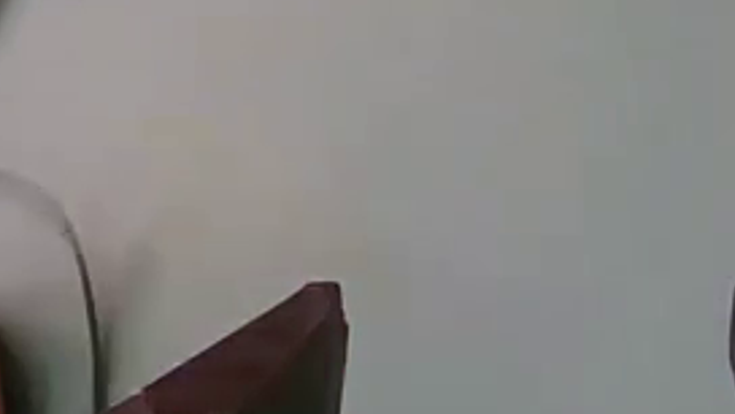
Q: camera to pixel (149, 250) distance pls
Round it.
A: 0.39 meters
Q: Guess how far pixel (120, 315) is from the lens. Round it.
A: 0.39 meters
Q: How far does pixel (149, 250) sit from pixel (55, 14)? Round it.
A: 0.17 meters
